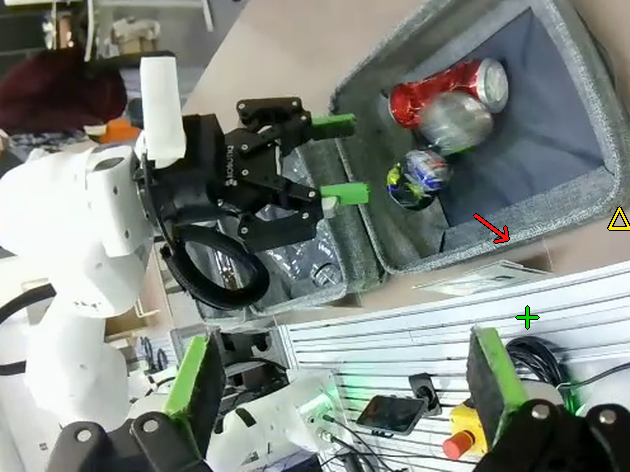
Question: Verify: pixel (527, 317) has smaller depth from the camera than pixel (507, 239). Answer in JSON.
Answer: {"estimate": false}

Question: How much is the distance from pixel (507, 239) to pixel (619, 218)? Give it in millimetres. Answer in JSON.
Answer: {"estimate_mm": 112}

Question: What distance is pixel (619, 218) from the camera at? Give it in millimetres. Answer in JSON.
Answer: {"estimate_mm": 345}

